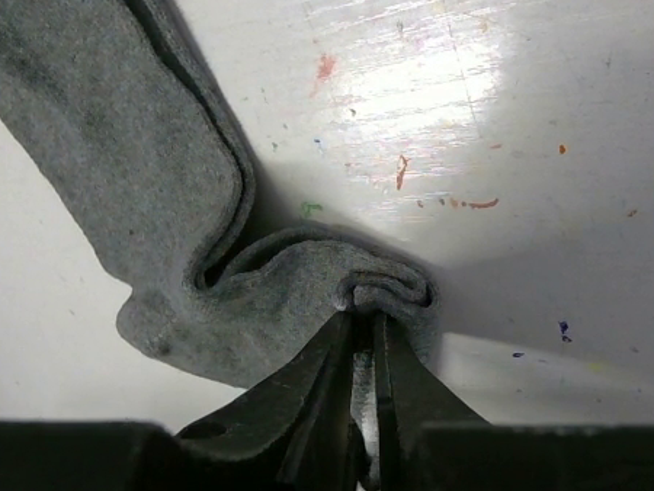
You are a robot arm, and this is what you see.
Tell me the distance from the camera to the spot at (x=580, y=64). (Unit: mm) Around 91 millimeters
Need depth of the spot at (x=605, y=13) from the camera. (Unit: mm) Around 85 millimeters
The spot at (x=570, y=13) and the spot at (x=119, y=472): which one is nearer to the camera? The spot at (x=119, y=472)
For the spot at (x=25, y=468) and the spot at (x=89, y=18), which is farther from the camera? The spot at (x=89, y=18)
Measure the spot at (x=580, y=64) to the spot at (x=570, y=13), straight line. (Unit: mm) Around 8 millimeters
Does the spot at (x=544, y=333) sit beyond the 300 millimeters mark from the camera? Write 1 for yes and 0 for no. 0
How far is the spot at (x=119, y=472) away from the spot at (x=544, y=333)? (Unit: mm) Around 113 millimeters
